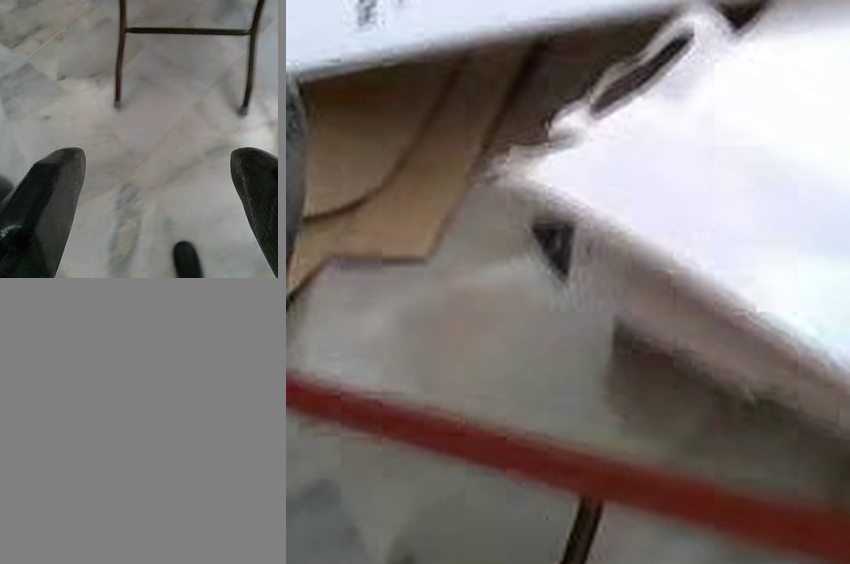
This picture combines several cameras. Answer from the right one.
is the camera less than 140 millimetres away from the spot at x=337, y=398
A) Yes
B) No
B)
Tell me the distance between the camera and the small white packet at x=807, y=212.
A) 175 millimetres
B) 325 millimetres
A)
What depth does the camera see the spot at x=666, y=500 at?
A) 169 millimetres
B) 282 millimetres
A)
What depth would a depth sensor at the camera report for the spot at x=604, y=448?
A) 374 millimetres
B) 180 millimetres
B)
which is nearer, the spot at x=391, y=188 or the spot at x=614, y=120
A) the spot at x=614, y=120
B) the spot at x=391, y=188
A)
